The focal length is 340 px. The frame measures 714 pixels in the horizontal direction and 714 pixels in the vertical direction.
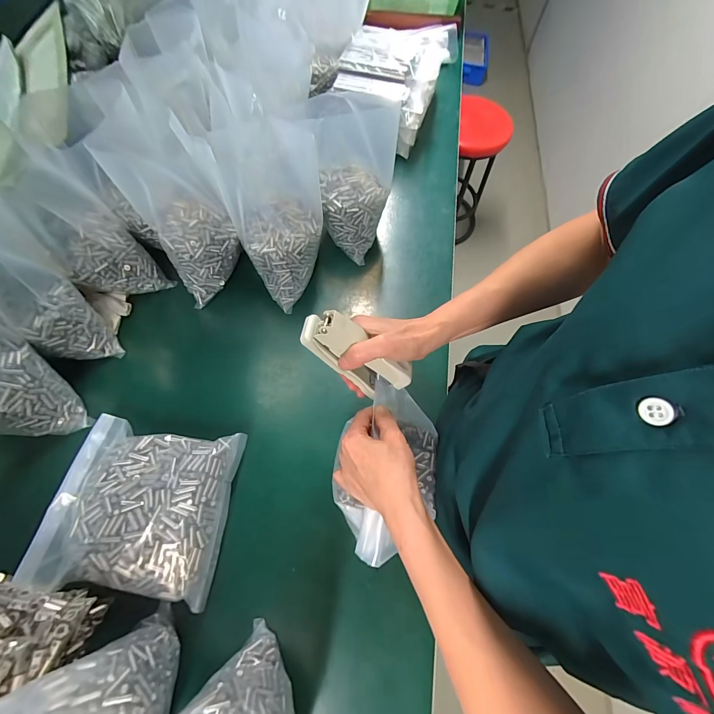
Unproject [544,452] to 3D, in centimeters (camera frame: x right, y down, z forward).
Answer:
(9.8, 5.0, 18.0)

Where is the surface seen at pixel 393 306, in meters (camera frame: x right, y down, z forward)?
(0.061, -0.084, 0.575)

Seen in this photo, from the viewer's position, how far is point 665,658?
5.06 inches

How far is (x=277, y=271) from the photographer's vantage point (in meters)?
0.519

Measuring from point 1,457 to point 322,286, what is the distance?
18.97 inches

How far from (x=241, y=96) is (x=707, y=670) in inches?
26.06

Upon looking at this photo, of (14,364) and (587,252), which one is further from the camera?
(14,364)

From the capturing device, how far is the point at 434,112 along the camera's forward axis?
0.800 m

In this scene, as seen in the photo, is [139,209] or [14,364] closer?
[14,364]

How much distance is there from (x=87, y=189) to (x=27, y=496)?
39.8 centimetres

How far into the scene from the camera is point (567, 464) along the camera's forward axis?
0.534 ft

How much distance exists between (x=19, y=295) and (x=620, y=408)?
0.605m

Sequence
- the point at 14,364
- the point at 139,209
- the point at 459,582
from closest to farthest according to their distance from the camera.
the point at 459,582 < the point at 14,364 < the point at 139,209

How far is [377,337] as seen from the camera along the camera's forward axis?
318 mm

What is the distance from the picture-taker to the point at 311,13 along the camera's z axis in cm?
70.6

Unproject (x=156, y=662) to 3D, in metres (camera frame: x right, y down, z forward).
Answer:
(-0.188, 0.287, 0.323)

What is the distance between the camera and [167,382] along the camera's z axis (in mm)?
661

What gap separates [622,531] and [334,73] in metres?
0.880

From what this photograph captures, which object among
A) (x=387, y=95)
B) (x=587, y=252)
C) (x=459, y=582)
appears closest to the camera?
(x=459, y=582)

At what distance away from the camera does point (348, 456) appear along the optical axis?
314 mm

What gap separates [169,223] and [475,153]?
1.160 meters

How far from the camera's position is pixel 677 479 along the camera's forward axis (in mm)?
123

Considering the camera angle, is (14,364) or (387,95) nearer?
(14,364)
